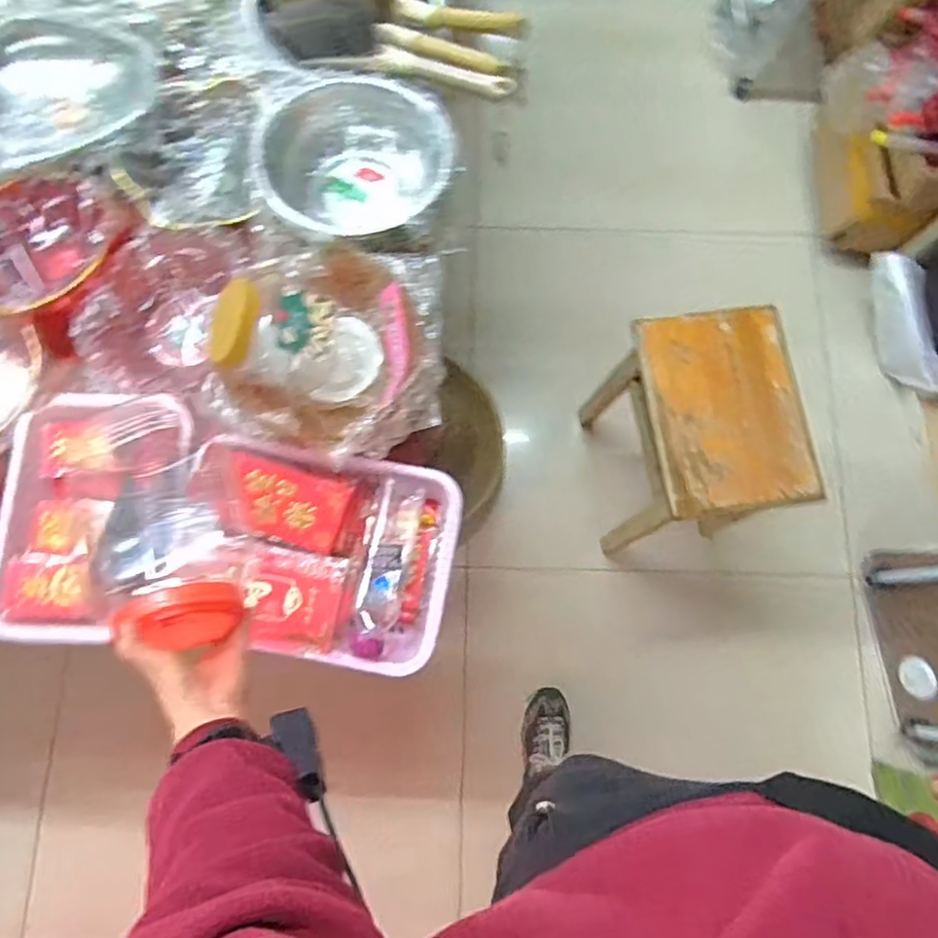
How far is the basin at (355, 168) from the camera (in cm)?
91.8
